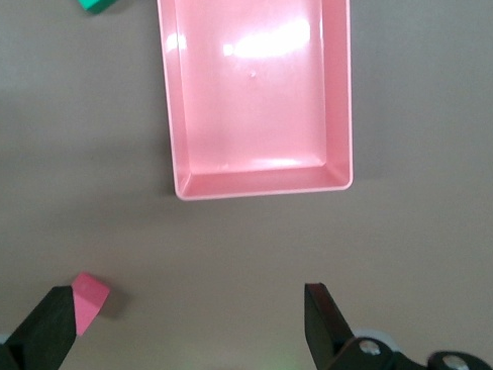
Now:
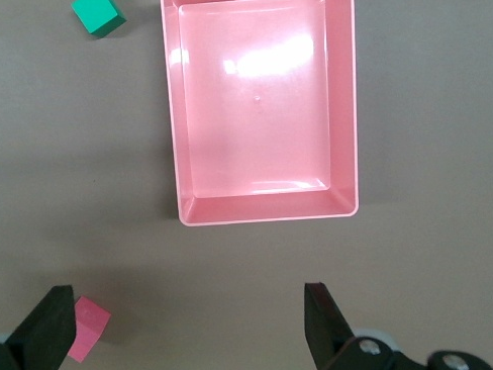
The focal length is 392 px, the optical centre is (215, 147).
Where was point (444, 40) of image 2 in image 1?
[439, 15]
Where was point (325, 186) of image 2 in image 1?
[321, 162]
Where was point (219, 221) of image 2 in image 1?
[215, 195]
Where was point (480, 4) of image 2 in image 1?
out of view
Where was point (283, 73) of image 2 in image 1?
[279, 49]
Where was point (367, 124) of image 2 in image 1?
[362, 100]
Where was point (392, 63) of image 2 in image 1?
[387, 38]
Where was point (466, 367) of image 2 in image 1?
on the gripper
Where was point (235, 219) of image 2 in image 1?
[231, 193]
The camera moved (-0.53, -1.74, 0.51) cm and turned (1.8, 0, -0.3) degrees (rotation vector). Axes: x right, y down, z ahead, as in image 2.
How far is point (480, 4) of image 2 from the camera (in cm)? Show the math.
Same point in image 1: out of view, so can't triangulate
Depth ≈ 56.8 cm
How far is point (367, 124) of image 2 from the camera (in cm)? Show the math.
Same point in image 1: (362, 100)
Lens distortion: small
Without the rotation = (362, 100) rotated by (-1.8, 0, 0.3) degrees = (362, 113)
Disparity in y = 113 - 124 = -11 px
Pixels from centre = 113 - 147 = -34 px
Depth = (focal length · move down - pixels from centre · move ahead) / disparity = (392 · (-1.74) - (-34) · 0.51) / (-11) = (-682.08 - (-17.34)) / (-11) = -664.74 / (-11) = 60.4 cm
